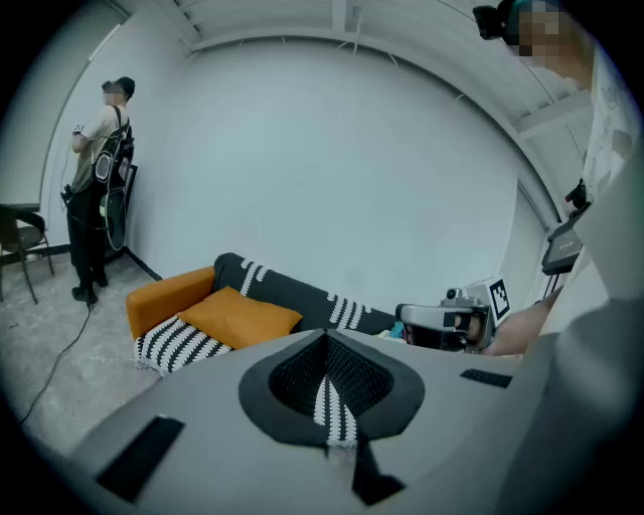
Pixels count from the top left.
Input: Determine whether the pillow or the spot at pixel (340, 179) is closer to the camera.
Output: the pillow
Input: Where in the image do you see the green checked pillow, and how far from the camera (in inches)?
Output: not in this picture
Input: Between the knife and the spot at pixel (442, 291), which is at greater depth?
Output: can't see any knife
Input: Are the camera and the spot at pixel (208, 212) less than 60 in apart? (yes/no)
Output: yes
